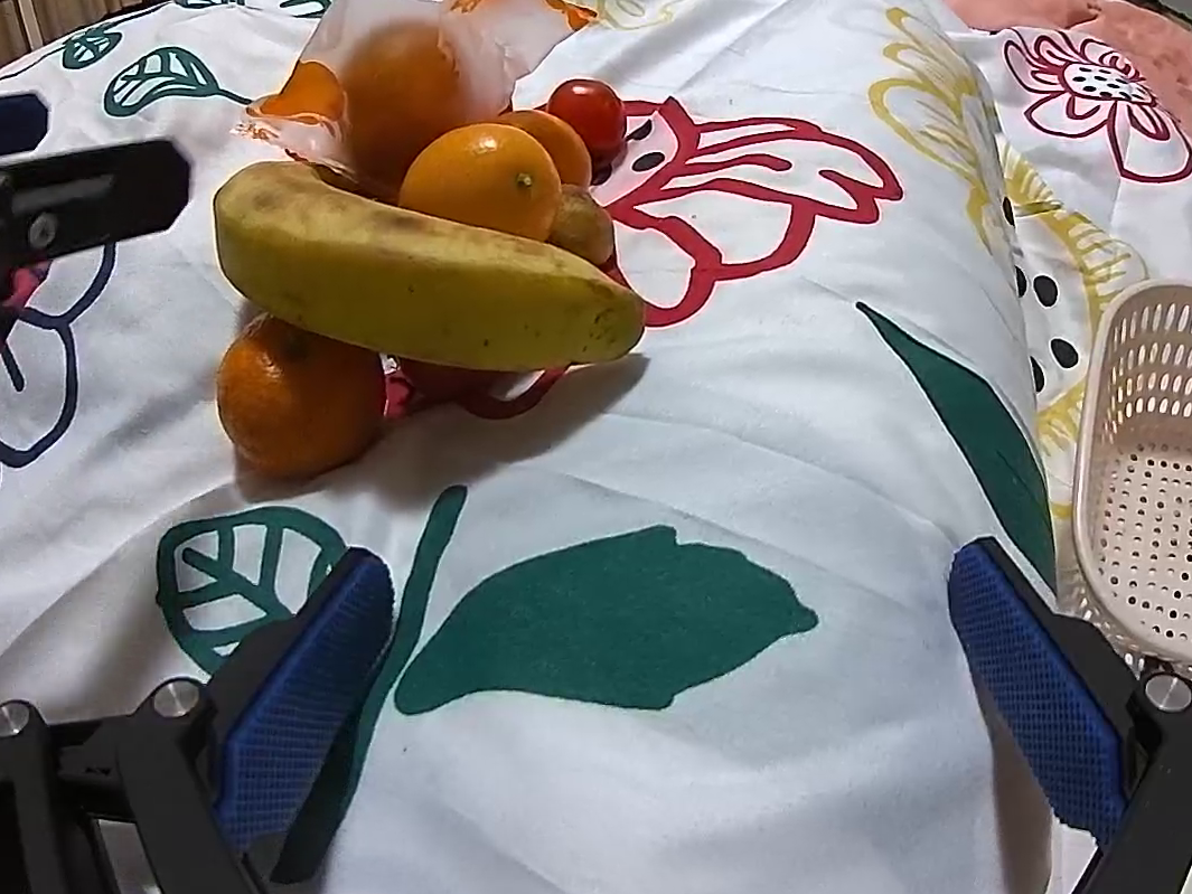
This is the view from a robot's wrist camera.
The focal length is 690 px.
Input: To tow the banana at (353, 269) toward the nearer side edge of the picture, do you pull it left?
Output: yes
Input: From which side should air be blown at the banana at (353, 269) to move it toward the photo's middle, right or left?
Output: left
